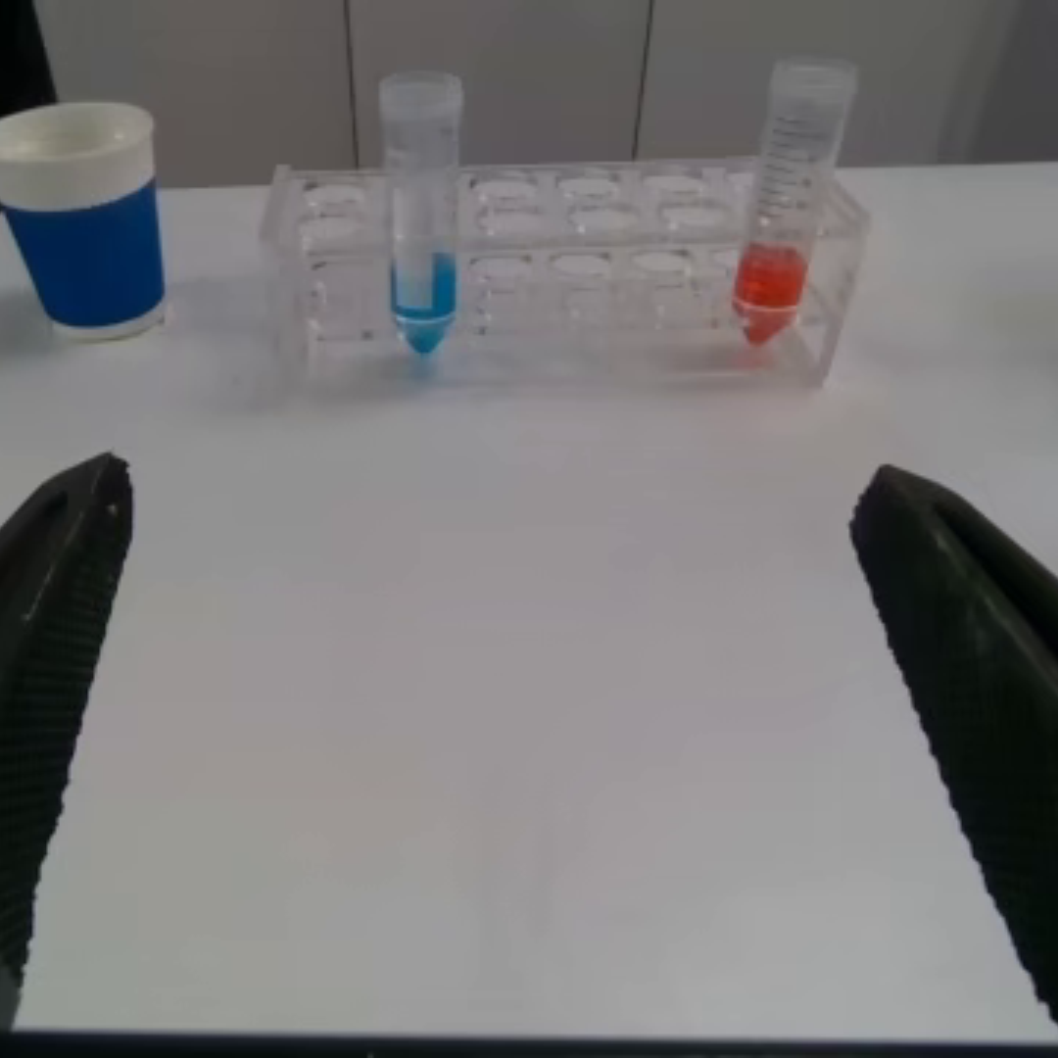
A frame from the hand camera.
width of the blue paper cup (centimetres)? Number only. 6
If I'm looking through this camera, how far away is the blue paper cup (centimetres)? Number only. 42
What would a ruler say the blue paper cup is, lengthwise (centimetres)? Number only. 11
